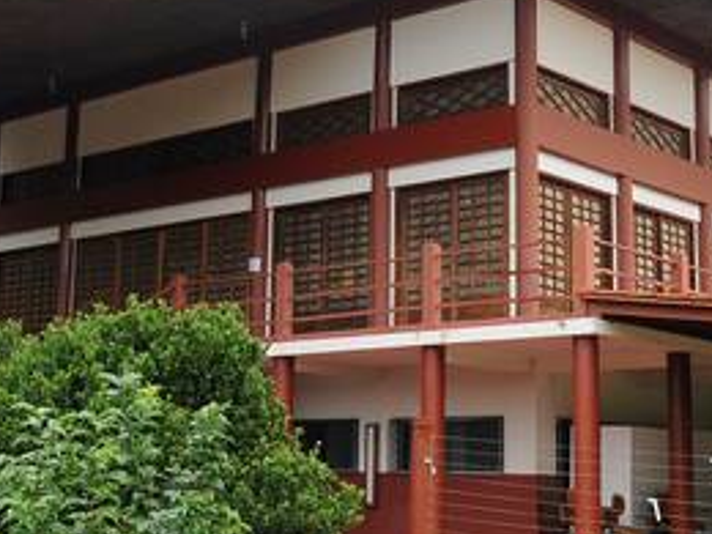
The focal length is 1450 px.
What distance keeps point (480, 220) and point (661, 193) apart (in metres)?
3.17

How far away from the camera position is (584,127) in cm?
1731

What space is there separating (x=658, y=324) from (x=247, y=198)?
6.94 m

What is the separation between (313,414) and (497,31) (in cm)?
530

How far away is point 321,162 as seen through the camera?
18.4 meters

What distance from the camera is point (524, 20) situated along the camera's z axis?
54.9 ft

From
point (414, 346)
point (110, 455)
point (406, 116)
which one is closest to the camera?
point (110, 455)

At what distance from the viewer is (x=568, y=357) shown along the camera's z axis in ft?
52.7

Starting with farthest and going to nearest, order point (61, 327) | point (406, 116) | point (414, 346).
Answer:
point (406, 116)
point (414, 346)
point (61, 327)

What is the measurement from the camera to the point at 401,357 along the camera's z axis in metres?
16.3

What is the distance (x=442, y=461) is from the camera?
16.6 metres

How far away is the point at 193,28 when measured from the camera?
19.1m

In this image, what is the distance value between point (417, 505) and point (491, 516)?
20.6 feet

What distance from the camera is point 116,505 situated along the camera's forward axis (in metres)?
6.01

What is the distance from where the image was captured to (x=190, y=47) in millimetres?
20151

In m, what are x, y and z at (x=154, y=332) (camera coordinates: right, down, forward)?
(-1.57, 0.51, 11.30)

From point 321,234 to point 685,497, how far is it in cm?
542

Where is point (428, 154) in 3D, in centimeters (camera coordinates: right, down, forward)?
(86, -134, 1725)

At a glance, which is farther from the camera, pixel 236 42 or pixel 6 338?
pixel 236 42

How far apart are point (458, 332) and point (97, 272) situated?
8.27 meters

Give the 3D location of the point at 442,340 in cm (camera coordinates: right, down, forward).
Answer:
(87, 74, 1482)

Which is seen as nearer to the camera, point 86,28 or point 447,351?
point 447,351
